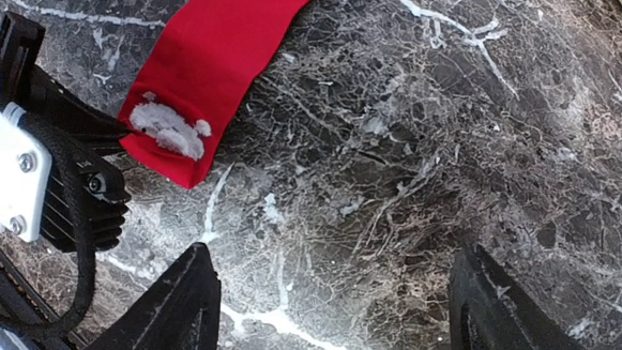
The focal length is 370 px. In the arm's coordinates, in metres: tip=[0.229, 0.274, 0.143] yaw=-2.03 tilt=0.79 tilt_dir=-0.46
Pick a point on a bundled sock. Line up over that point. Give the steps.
Bundled sock: at (222, 39)
Where the gripper would land: (337, 231)
Offset right in the image ≈ -0.074 m
Offset up in the image ≈ 0.117 m
Image right, in the arm's axes = (cos(yaw), sin(yaw)) = (cos(-2.03), sin(-2.03)) = (-0.443, -0.896)
Image up, in the arm's axes = (-sin(yaw), cos(yaw)) = (0.896, -0.443)
Move = offset right × image right + offset up × image up = -0.074 × (-0.443, -0.896) + 0.117 × (0.896, -0.443) = (0.138, 0.014) m
Goal = tip + move = (0.229, 0.274) + (0.138, 0.014) = (0.367, 0.288) m
Length of the move = √(0.138² + 0.014²) = 0.139 m
Lined up already (within 0.02 m)? 0.139 ≥ 0.02, so no
